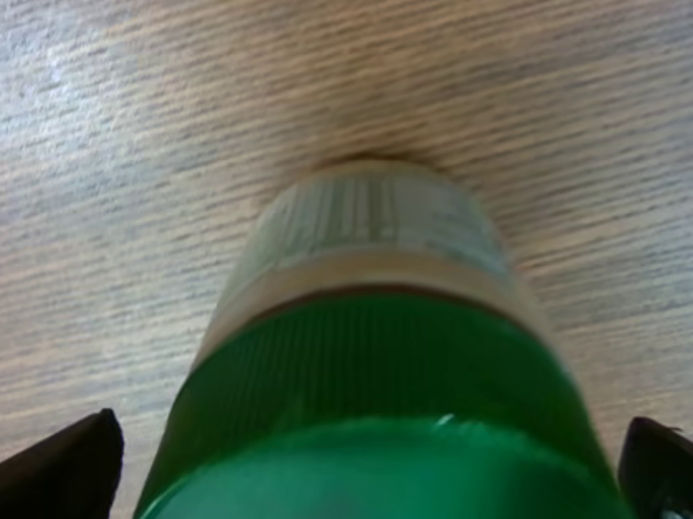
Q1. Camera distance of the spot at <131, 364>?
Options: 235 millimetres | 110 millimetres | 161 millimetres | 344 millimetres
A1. 161 millimetres

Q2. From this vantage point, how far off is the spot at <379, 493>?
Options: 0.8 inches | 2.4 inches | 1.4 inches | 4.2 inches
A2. 2.4 inches

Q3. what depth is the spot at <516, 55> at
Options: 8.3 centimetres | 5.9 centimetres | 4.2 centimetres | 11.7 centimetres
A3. 11.7 centimetres

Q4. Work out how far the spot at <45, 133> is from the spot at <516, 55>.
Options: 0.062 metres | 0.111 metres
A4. 0.111 metres

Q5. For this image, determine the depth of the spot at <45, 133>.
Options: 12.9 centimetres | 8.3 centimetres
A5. 12.9 centimetres

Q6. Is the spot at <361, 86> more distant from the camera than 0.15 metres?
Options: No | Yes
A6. No

